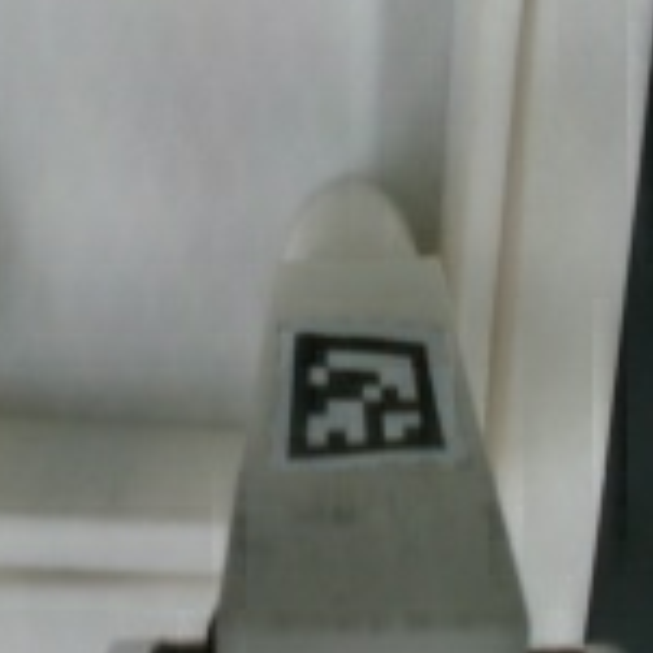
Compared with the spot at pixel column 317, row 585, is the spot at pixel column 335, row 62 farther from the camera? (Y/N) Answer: Y
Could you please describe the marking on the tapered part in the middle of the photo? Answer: It has a square black-and-white marker with a blocky pattern, similar to a fiducial tag.
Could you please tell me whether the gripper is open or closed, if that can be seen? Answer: I can't tell for certain, because only one finger-like part is clearly visible.
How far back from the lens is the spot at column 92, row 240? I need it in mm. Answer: About 150 millimetres.
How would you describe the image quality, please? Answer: Blurry and low resolution.
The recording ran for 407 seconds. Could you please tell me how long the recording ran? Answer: The recording ran for 407 seconds.
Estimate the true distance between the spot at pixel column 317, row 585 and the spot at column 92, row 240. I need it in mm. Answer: Best guess: 98 millimetres.
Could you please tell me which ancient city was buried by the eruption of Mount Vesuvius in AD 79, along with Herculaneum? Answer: The city of Pompeii was buried by that eruption.
